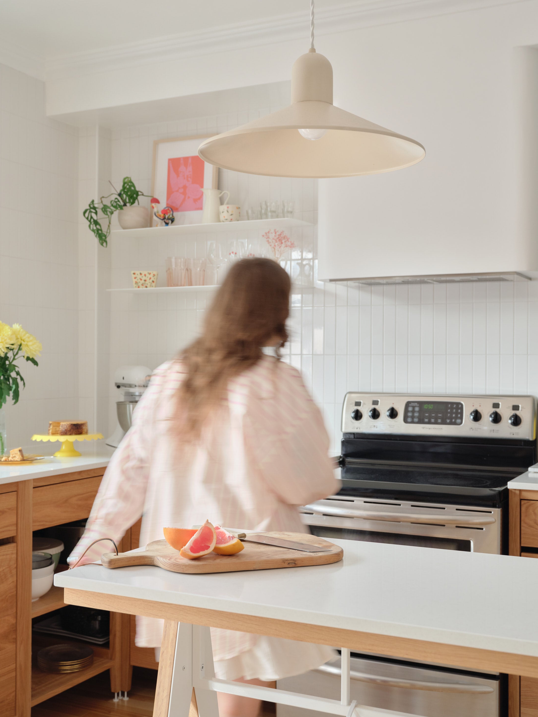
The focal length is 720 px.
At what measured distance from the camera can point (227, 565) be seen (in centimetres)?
115

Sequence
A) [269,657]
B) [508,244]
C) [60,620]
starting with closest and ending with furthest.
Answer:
[269,657], [508,244], [60,620]

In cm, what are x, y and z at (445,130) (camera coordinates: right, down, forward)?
(60, -78, 246)

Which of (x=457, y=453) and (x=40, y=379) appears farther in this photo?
(x=40, y=379)

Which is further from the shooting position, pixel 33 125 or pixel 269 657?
pixel 33 125

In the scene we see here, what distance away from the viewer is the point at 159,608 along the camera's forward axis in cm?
107

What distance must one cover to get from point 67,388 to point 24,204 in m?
0.86

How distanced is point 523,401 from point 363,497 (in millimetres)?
759

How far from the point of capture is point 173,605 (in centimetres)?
106

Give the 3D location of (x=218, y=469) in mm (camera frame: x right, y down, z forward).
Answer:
(-104, 226, 1471)

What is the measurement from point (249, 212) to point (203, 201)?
225 millimetres

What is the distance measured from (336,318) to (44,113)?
5.31ft

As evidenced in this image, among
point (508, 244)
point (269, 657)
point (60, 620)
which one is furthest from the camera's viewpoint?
point (60, 620)

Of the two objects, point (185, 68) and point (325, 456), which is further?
point (185, 68)

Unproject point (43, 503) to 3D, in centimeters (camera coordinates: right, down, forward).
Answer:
(-73, 47, 235)

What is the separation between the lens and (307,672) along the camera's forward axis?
2.27m

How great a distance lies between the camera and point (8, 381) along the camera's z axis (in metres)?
2.55

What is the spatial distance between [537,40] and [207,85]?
1.28 m

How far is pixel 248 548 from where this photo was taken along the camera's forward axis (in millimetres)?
1235

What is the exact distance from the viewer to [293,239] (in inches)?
121

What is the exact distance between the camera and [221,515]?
1.49 metres

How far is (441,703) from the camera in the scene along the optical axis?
6.92ft

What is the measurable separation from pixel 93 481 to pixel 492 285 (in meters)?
1.65
